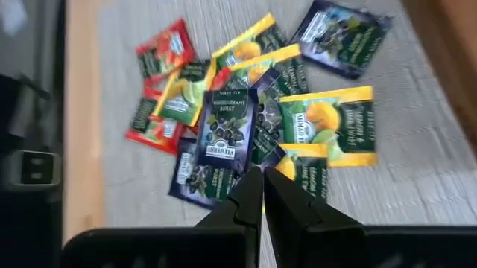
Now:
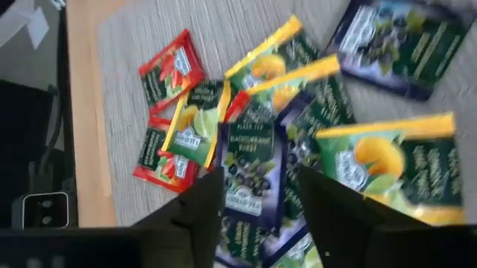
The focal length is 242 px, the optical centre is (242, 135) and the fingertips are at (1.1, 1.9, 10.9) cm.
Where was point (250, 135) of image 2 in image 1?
[229, 99]
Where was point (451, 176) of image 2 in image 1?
[369, 131]
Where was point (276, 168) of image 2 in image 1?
[248, 123]
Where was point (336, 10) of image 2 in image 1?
[300, 13]
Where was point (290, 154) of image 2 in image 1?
[260, 114]
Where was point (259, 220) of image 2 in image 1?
[232, 163]
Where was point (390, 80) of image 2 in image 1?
[334, 63]
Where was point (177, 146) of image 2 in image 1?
[167, 110]
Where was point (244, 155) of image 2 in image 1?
[223, 115]
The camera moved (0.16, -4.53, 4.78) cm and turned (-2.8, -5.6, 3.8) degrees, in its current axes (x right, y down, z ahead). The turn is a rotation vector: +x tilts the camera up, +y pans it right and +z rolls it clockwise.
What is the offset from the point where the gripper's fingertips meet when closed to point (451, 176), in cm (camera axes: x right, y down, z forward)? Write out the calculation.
Same point in image 1: (369, 131)
Lens distortion: small
With the camera's turn undone = (369, 131) rotated by (2.8, 5.6, -3.8) degrees = (400, 109)
Parallax in y = 109 - 176 = -67 px
Pixels from centre = 109 - 135 = -26 px
Depth = (focal length * move down - pixels from centre * move ahead) / parallax = (242 * (-4.53) - (-26) * 4.78) / (-67) = (-1096.26 - (-124.28)) / (-67) = -971.98 / (-67) = 14.5 cm
Right of the camera: about 12.7 cm
Down from the camera: about 2.5 cm
Offset = (right, down, depth) - fingertips = (12.7, 2.5, 14.5) - (1.1, 1.9, 10.9) = (11.6, 0.6, 3.6) cm
Would the fingertips close on that exact spot? no
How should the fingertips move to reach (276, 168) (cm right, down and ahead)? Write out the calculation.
Same point in image 1: (248, 123)
Lens distortion: small
With the camera's turn undone = (248, 123) rotated by (2.8, 5.6, -3.8) degrees = (271, 110)
Parallax in y = 110 - 168 = -58 px
Pixels from centre = 110 - 135 = -25 px
Depth = (focal length * move down - pixels from centre * move ahead) / parallax = (242 * (-4.53) - (-25) * 4.78) / (-58) = (-1096.26 - (-119.5)) / (-58) = -976.76 / (-58) = 16.8 cm
Right of the camera = (x - centre x) * depth / focal length = (276 - 242) * 16.8 / 242 = 2.4 cm
Down from the camera = (y - centre y) * depth / focal length = (168 - 135) * 16.8 / 242 = 2.3 cm
Offset = (right, down, depth) - fingertips = (2.4, 2.3, 16.8) - (1.1, 1.9, 10.9) = (1.3, 0.4, 5.9) cm
Would the fingertips close on that exact spot? no
